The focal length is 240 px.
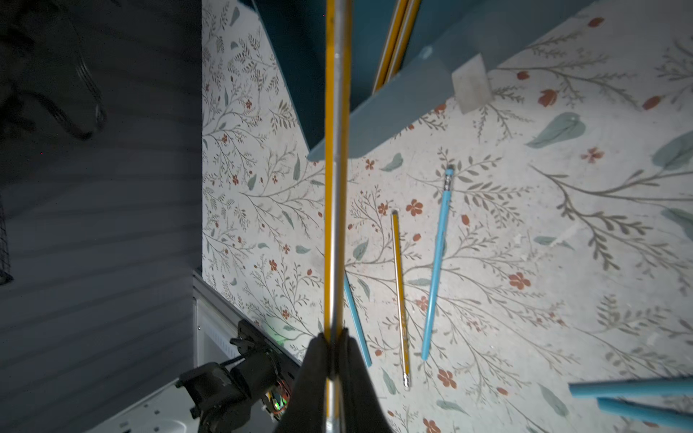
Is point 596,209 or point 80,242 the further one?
point 80,242

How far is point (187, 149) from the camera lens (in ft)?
1.736

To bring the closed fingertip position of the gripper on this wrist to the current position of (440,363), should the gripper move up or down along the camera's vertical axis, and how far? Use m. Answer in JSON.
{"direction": "down", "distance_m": 0.098}

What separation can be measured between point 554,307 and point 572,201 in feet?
0.263

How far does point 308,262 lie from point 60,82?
18.03 inches

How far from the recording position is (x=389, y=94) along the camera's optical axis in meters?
0.119

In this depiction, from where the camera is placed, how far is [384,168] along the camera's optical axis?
0.268 m

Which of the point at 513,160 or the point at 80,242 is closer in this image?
the point at 513,160

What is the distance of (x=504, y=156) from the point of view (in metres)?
0.202

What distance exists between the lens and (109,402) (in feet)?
1.718

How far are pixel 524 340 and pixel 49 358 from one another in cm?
72.4

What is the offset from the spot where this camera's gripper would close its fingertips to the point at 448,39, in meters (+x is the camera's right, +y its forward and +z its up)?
(0.044, 0.001, 0.115)

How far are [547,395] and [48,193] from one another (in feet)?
2.254

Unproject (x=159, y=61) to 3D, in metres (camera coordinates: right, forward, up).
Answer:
(-0.334, 0.457, 0.264)

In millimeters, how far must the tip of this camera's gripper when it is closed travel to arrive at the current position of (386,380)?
255

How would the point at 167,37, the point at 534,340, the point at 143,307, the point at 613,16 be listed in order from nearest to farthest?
the point at 613,16
the point at 534,340
the point at 167,37
the point at 143,307

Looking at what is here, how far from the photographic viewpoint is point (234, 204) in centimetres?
45.5

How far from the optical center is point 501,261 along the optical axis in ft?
0.695

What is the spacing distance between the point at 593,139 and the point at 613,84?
0.033 metres

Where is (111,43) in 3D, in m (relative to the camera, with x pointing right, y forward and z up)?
(-0.373, 0.402, 0.261)

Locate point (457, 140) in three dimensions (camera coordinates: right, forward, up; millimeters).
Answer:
(111, 222, 61)

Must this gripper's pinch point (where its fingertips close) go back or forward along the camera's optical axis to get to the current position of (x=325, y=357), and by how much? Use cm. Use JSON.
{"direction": "back", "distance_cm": 1.8}

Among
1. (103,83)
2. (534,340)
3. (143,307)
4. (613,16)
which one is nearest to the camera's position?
(613,16)

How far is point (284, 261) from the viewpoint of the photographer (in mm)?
385

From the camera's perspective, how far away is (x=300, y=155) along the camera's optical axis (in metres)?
0.340

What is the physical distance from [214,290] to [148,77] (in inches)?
16.41

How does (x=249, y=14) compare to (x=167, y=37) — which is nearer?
(x=249, y=14)
